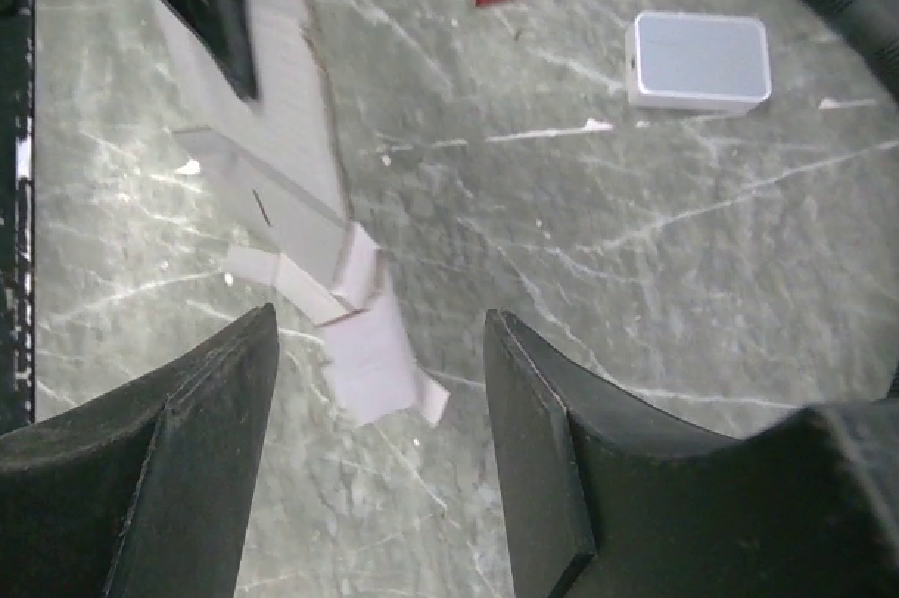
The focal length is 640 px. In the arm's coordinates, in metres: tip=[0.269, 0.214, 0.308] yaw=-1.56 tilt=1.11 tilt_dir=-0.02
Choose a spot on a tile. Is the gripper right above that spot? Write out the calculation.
Tile: pixel (700, 59)
Spot straight below the gripper: (375, 363)
Gap right in the image ≈ 0.247 m
Gap up in the image ≈ 0.238 m
Image right, in the arm's axes = (cos(yaw), sin(yaw)) = (cos(-1.56), sin(-1.56)) = (0.011, -1.000)
Image up, in the arm's axes = (-sin(yaw), cos(yaw)) = (1.000, 0.011)
Move = gap right × image right + gap up × image up = 0.247 × (0.011, -1.000) + 0.238 × (1.000, 0.011) = (0.241, -0.244) m
New position = tip + move = (0.269, 0.214) + (0.241, -0.244) = (0.510, -0.030) m
Length of the move = √(0.241² + (-0.244)²) = 0.343 m
Lined up (within 0.02 m)? 0.343 ≥ 0.02, so no
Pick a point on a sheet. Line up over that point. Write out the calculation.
Sheet: pixel (285, 176)
Spot straight below the gripper: (375, 363)
Gap right in the image ≈ -0.042 m
Gap up in the image ≈ 0.082 m
Image right, in the arm's axes = (cos(yaw), sin(yaw)) = (cos(-1.56), sin(-1.56)) = (0.011, -1.000)
Image up, in the arm's axes = (-sin(yaw), cos(yaw)) = (1.000, 0.011)
Move = gap right × image right + gap up × image up = -0.042 × (0.011, -1.000) + 0.082 × (1.000, 0.011) = (0.082, 0.043) m
New position = tip + move = (0.269, 0.214) + (0.082, 0.043) = (0.351, 0.257) m
Length of the move = √(0.082² + 0.043²) = 0.093 m
Already lined up (within 0.02 m)? 0.093 ≥ 0.02, so no
